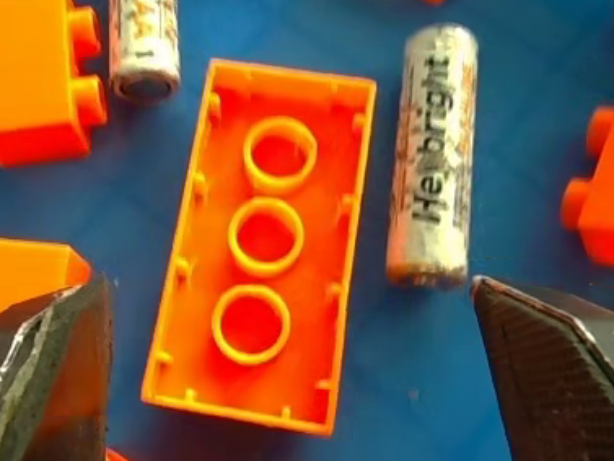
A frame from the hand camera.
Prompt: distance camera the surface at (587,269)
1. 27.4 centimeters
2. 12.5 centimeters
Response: 2

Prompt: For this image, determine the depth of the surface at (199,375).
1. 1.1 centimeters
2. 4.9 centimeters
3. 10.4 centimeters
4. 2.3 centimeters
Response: 3

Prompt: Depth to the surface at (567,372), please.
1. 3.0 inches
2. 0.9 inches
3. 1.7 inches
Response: 1

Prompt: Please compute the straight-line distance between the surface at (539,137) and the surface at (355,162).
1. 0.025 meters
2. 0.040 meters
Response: 2

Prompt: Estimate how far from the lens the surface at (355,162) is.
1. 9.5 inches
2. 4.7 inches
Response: 2

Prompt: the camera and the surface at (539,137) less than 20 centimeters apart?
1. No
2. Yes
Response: 2

